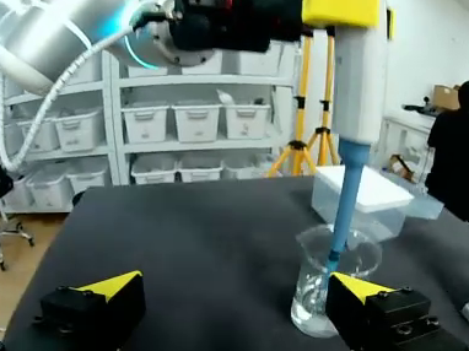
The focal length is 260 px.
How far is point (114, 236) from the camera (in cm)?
32.1
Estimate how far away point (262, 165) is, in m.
2.008
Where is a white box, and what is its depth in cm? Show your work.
Pixel: (198, 118)
Opposite edges: (176, 122), (217, 122)
Size in pixels = 217 - 176 = 41 px
True size ≈ 25.2 cm
Distance = focal length × true size / size in pixels = 260 × 25.2 / 41 = 159.8 cm
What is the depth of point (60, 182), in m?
1.488
